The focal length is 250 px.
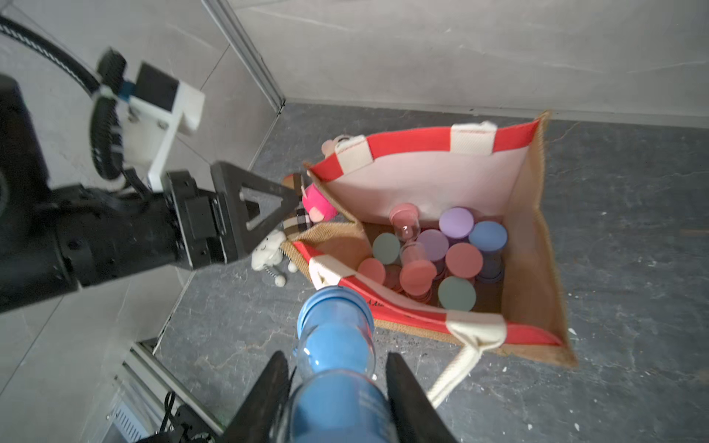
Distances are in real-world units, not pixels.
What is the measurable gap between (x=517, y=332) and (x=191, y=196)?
23.8cm

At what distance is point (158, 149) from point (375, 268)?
0.267m

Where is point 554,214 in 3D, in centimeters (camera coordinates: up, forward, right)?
(1.1, 40.3, 34.5)

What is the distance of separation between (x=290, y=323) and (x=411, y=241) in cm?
29.1

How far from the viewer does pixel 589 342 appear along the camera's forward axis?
13.16 inches

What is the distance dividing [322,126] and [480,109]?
0.373 meters

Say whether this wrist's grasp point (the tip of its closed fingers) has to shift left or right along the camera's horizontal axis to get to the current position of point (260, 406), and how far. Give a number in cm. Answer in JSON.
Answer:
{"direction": "left", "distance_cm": 2.3}

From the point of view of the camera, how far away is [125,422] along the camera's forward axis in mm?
524

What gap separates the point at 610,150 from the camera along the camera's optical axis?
412mm

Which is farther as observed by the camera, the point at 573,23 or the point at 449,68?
the point at 449,68

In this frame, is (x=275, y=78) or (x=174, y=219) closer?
(x=174, y=219)

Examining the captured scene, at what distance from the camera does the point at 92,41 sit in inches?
16.77

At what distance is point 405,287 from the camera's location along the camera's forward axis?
33.6 centimetres

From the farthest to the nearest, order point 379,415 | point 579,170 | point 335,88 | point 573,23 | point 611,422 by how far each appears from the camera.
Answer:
point 335,88 → point 579,170 → point 573,23 → point 611,422 → point 379,415

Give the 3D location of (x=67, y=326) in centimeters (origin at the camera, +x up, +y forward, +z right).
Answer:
(-19.1, 48.7, -54.2)

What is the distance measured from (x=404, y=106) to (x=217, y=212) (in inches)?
21.10

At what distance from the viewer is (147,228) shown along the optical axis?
173 mm

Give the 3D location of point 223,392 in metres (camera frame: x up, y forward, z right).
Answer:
(-0.307, 0.479, -0.231)

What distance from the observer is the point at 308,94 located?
2.324 ft

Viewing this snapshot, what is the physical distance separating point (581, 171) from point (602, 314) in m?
0.214

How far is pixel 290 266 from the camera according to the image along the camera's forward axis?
513 mm

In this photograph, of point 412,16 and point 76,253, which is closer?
point 76,253

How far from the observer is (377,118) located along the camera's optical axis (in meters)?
0.606

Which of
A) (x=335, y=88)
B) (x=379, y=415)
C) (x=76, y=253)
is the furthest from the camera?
(x=335, y=88)

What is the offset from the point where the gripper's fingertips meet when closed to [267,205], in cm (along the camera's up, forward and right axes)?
(6.5, 12.8, -6.9)

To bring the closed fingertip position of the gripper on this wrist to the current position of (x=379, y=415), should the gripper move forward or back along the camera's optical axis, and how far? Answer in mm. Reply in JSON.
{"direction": "back", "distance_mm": 31}

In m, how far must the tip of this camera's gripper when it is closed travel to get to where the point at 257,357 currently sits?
0.465
